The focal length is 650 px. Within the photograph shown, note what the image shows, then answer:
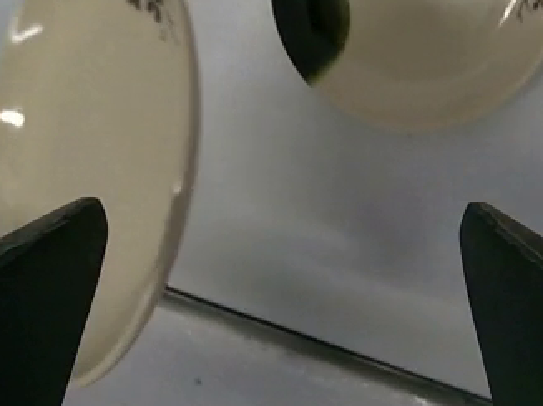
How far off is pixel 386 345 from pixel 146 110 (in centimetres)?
24.0

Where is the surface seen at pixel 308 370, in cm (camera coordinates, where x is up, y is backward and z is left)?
(-10.2, -41.2, -2.3)

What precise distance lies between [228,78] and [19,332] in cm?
29.5

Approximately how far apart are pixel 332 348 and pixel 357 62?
175 mm

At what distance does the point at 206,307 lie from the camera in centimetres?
44.2

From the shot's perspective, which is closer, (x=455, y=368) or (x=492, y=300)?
(x=492, y=300)

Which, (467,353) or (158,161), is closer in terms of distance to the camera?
(158,161)

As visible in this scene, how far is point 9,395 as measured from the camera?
109 millimetres

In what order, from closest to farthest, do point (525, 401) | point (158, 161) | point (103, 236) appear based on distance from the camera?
1. point (525, 401)
2. point (103, 236)
3. point (158, 161)

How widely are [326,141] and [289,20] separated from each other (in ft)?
0.235

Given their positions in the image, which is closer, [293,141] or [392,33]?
[392,33]

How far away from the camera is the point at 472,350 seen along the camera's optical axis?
36.3 cm

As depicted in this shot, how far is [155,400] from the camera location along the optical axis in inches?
18.76

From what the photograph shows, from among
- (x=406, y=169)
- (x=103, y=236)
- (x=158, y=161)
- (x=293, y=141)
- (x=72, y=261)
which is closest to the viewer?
(x=72, y=261)

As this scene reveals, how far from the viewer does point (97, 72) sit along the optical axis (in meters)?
0.223

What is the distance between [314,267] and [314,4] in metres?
0.155

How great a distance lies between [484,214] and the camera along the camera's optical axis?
0.130m

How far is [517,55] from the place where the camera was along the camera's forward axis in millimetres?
305

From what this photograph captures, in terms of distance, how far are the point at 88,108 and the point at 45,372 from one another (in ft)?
0.409

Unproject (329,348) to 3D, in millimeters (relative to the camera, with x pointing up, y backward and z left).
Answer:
(-88, -407, -36)

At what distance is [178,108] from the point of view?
0.189 meters

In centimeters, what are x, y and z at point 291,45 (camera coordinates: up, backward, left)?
(8.6, -34.9, -1.1)

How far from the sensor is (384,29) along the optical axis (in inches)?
13.24
